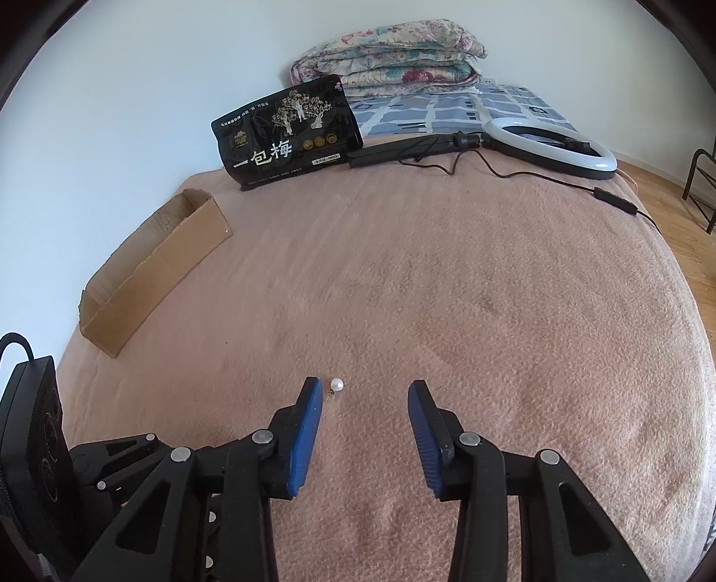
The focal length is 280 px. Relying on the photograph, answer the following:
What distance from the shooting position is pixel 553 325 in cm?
16.3

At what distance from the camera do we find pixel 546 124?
1.339 feet

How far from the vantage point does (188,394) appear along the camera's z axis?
0.645 ft

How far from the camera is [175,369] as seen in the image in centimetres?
22.0

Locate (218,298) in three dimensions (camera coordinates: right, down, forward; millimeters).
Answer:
(-147, 6, 268)

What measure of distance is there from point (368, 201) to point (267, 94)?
0.917 metres

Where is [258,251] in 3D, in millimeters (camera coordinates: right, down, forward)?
(-116, -47, 307)

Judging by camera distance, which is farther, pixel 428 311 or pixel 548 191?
pixel 548 191

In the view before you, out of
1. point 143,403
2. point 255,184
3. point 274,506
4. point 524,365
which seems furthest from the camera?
point 255,184

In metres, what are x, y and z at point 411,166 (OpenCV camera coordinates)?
(0.075, -0.180, 0.368)

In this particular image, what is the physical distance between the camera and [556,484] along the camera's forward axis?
4.5cm

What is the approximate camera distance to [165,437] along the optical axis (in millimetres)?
172

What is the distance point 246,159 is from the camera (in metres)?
0.417

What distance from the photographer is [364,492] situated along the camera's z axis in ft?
0.415

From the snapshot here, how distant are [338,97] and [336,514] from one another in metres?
0.485

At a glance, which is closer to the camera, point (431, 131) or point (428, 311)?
point (428, 311)

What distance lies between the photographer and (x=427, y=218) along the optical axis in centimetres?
27.3

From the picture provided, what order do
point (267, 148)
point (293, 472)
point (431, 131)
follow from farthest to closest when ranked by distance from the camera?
1. point (431, 131)
2. point (267, 148)
3. point (293, 472)

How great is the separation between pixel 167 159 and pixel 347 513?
82.8 cm

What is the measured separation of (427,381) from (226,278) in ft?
0.788

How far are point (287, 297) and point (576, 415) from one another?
0.800ft

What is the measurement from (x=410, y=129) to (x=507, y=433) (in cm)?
59.0

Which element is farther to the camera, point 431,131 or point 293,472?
point 431,131
